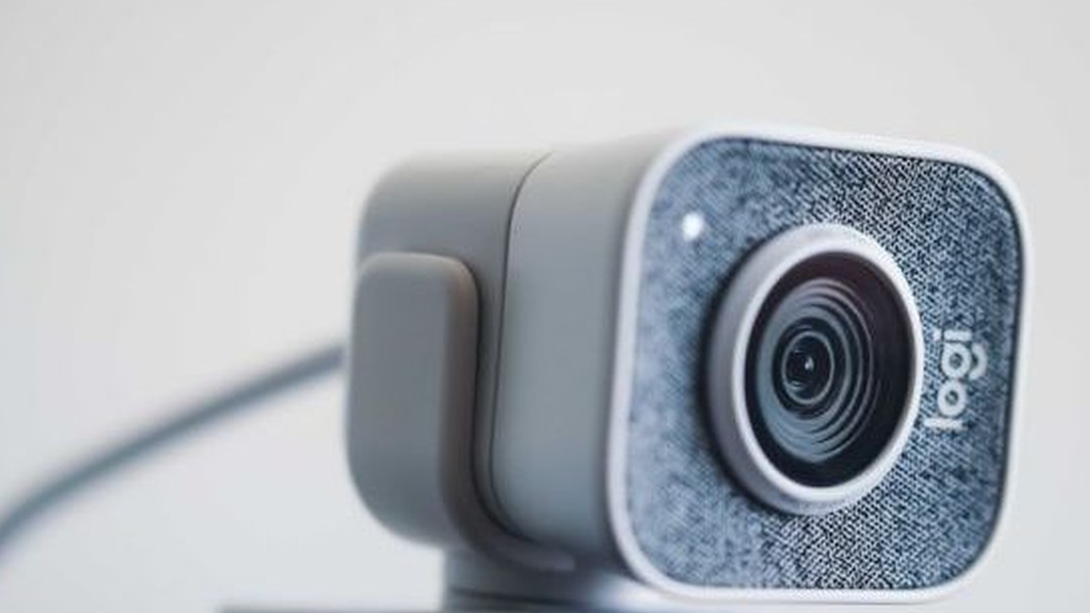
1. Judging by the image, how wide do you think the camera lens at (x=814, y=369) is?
approx. 3.0 centimetres
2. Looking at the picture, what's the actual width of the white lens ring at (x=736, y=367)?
approx. 2.9 centimetres
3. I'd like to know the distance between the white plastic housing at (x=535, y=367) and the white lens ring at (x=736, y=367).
approx. 2.2 centimetres
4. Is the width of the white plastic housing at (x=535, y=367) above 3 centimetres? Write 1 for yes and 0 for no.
1
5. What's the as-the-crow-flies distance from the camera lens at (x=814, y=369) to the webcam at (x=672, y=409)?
approx. 2.3 centimetres
